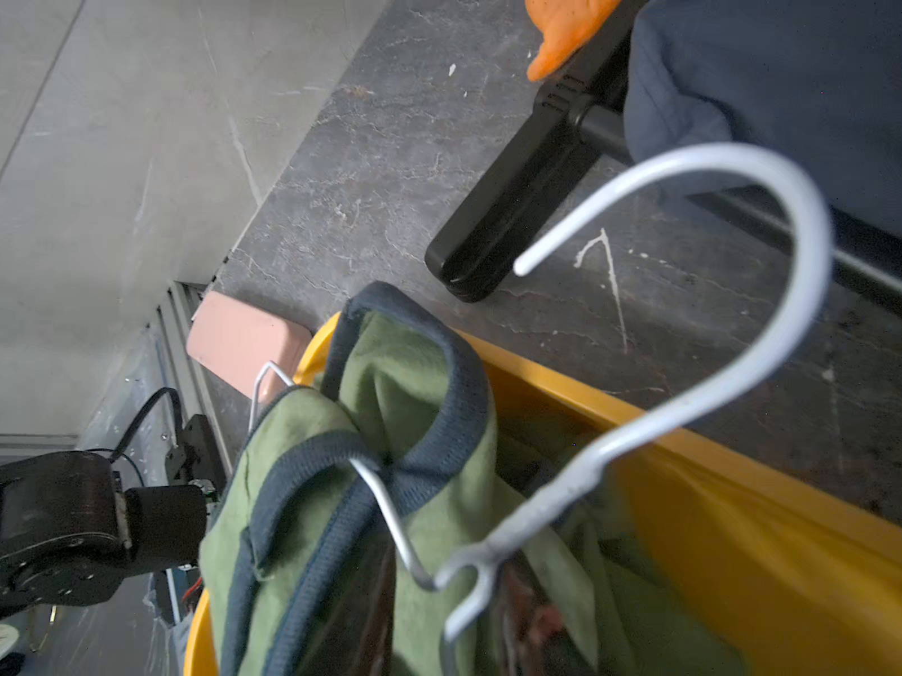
Question: so is the small yellow plastic bin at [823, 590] left of the tool tip or what
True or false?
Answer: false

Question: Determine if the end effector, advanced 3.3 cm along its pointing direction, would still be short of the small yellow plastic bin. True or false?
Answer: false

